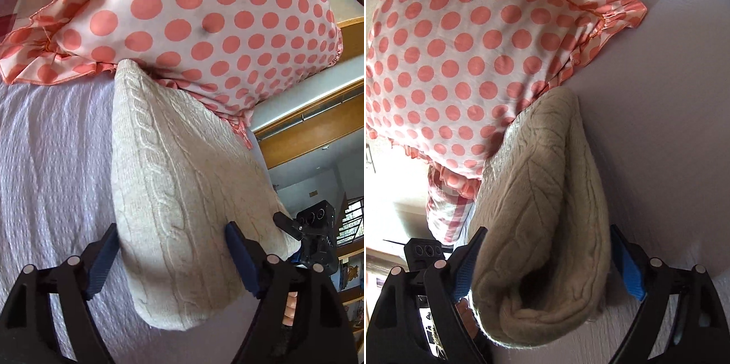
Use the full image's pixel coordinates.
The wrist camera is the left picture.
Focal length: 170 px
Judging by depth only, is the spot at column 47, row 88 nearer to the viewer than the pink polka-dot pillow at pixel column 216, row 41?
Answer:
yep
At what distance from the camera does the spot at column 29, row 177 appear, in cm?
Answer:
It's 7.4 cm away.
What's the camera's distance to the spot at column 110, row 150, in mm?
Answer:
Looks like 126 mm.
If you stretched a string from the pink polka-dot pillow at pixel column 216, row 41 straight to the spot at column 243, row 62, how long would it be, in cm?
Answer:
About 6.3 cm apart.
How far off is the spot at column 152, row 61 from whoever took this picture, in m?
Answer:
0.157 m, roughly.
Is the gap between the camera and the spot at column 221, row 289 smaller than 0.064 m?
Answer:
nope
